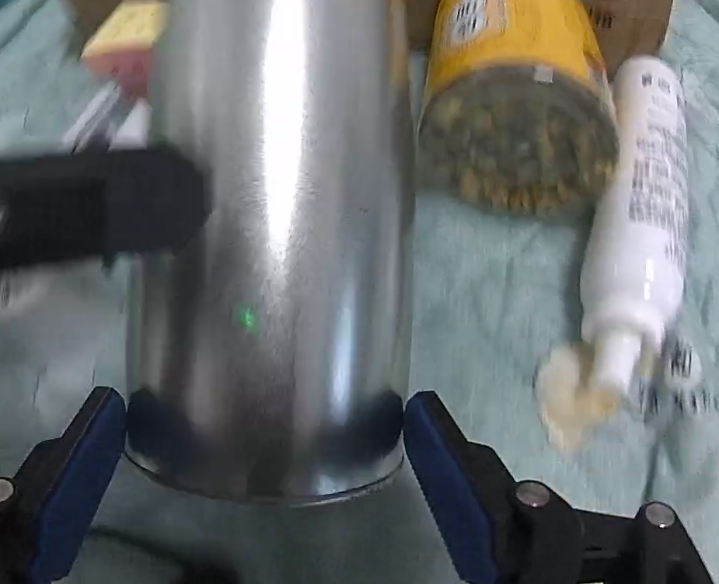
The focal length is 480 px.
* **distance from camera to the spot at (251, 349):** 9.6 centimeters
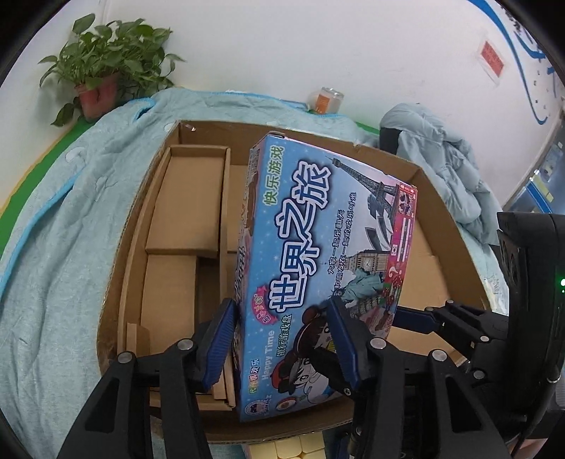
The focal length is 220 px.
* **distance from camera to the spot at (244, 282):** 10.4 centimeters
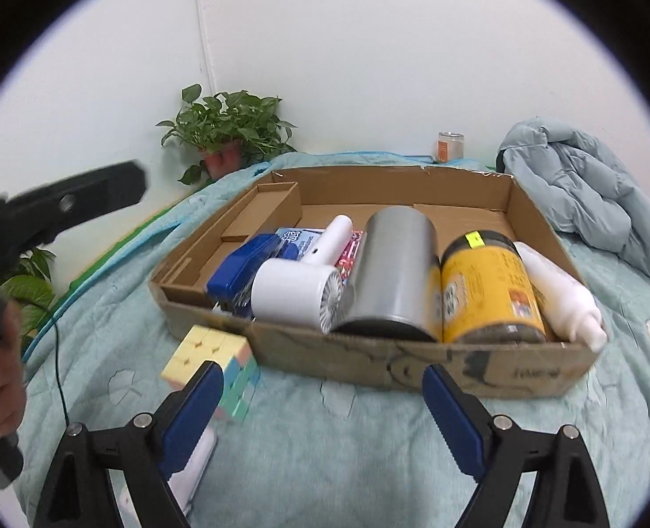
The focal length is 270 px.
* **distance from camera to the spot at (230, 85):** 89.6 centimeters
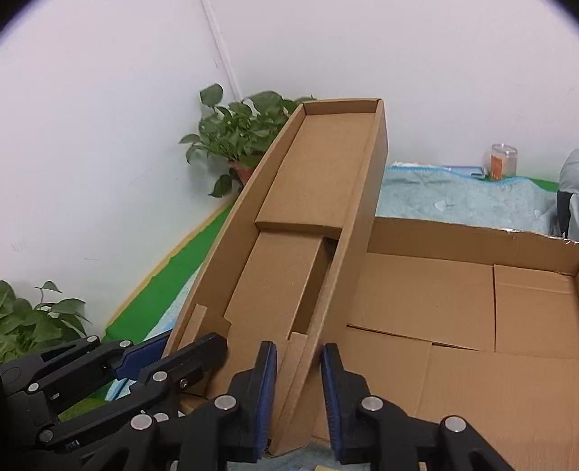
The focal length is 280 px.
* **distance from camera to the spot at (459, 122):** 70.6 centimeters
